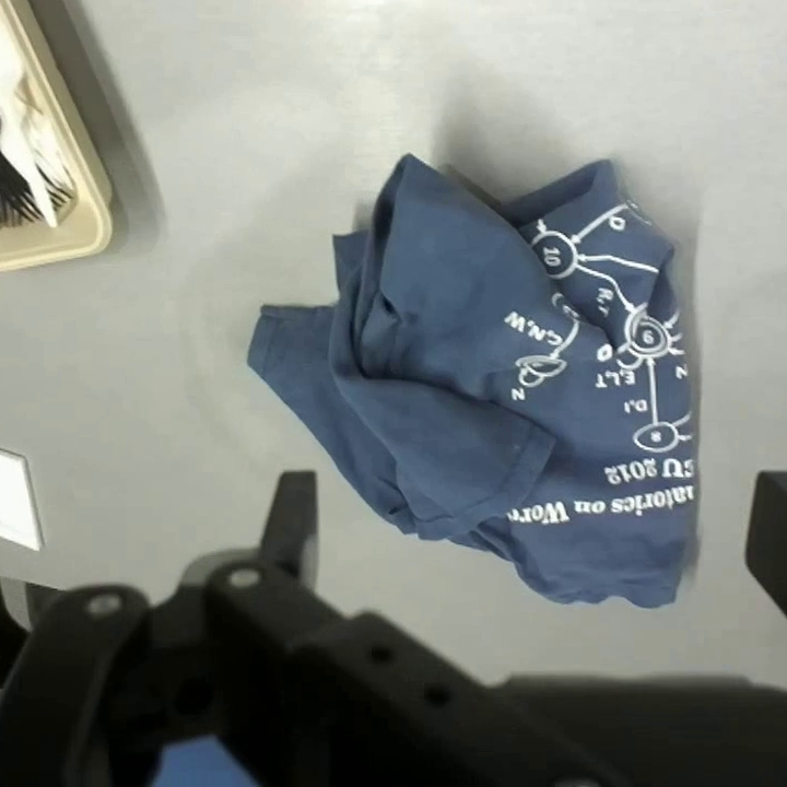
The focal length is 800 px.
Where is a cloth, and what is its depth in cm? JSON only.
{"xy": [481, 380], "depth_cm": 47.5}
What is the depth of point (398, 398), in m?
0.473
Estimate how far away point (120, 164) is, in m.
0.542
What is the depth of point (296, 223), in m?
0.525
